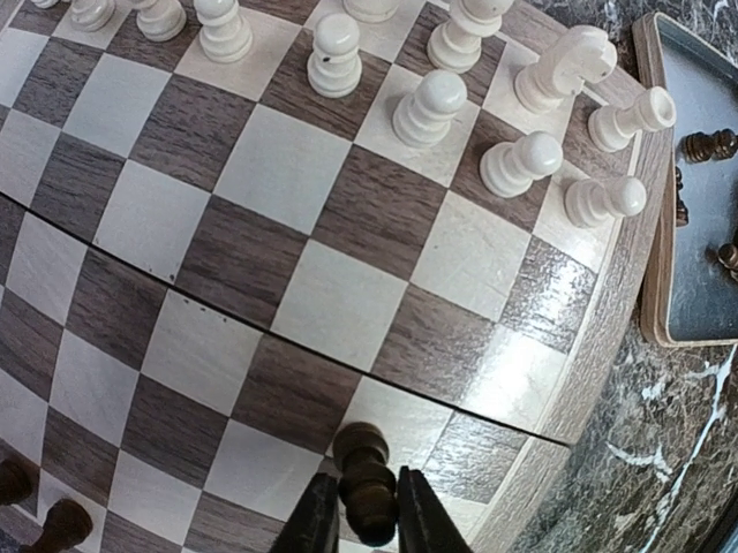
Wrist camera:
Question: If we only count the gripper's forward direction, how far is the tray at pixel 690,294 from the fingertips?
Answer: 73 mm.

Question: Is the tray further left than the gripper is? Write 1 for yes and 0 for no.
Answer: 0

Question: Work out how far the gripper fingertips are from the dark pawn at pixel 367,484.
Answer: 15 mm.

Question: Which one, up or down in the camera frame, makes the tool point straight at the tray?
Answer: Up.

